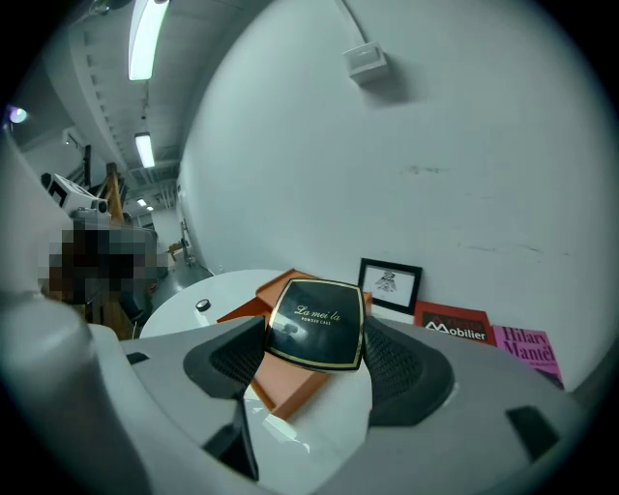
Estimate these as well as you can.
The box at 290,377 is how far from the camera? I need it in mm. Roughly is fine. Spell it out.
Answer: two hundred seven millimetres
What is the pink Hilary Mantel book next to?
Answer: It is next to the red book marked "Mobilier".
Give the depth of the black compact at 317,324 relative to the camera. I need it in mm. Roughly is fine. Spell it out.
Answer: eighty-eight millimetres
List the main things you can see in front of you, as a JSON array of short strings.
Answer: ["dark powder compact", "orange box", "round white table", "black picture frame", "red book", "pink book", "white wall", "ceiling lights"]
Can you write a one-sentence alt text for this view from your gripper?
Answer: A gripper with dark pads holds a dark, gold-trimmed compact above a round white table with an orange box, a small framed picture and two books near a white wall.
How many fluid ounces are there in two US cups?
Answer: There are 16 US fluid ounces in two US cups.
